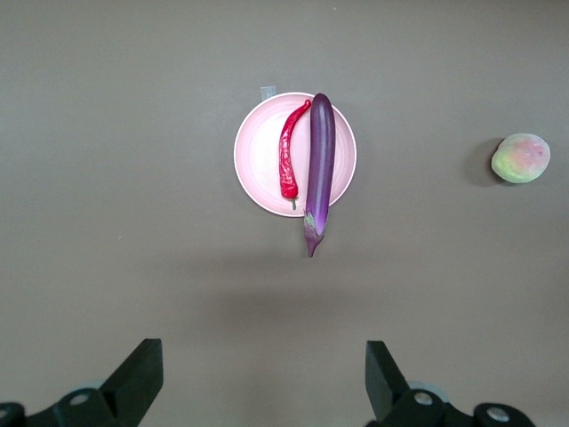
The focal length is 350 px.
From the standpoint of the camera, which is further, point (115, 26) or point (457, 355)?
point (457, 355)

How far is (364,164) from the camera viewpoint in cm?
58.0

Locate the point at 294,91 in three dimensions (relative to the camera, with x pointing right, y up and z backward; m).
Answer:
(0.012, 0.206, -0.561)

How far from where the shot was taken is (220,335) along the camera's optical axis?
0.610 m

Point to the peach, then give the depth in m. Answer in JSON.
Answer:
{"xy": [521, 159], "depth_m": 0.526}

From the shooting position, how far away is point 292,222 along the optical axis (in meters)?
0.589

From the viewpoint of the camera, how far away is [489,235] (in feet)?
1.958

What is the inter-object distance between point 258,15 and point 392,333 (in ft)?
1.910

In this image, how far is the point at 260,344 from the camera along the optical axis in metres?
0.614

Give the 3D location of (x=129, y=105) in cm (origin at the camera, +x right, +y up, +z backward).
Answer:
(-25.7, 18.2, -55.8)

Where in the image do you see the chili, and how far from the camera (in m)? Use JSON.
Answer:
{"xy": [289, 161], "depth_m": 0.551}

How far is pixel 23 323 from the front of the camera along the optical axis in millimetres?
602

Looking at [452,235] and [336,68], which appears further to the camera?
[452,235]

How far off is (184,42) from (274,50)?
0.144 m

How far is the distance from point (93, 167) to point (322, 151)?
0.379 meters

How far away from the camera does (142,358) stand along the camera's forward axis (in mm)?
131

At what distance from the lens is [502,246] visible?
600 millimetres

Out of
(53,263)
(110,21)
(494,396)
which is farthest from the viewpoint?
(494,396)

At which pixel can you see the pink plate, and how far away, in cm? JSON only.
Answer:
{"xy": [258, 152], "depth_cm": 56.2}

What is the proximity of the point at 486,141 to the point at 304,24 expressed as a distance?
0.359 m
